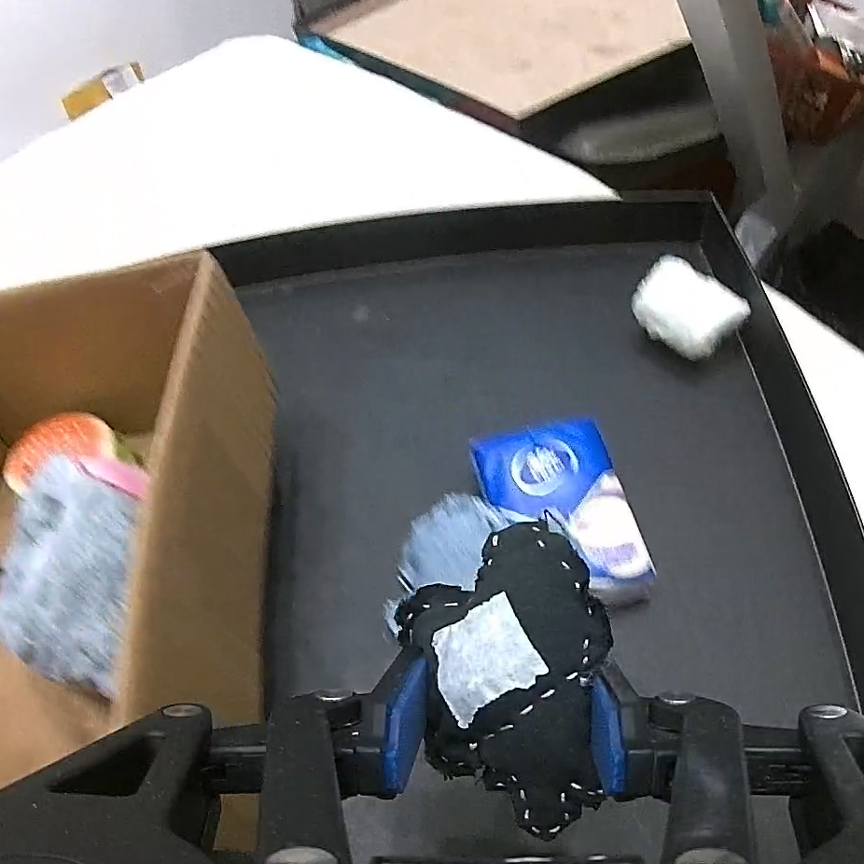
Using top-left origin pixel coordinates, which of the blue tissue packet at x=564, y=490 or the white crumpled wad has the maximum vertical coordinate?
The blue tissue packet
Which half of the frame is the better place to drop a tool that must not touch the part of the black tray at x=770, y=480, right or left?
Left
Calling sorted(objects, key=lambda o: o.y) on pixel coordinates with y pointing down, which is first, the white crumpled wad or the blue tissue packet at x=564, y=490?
The white crumpled wad
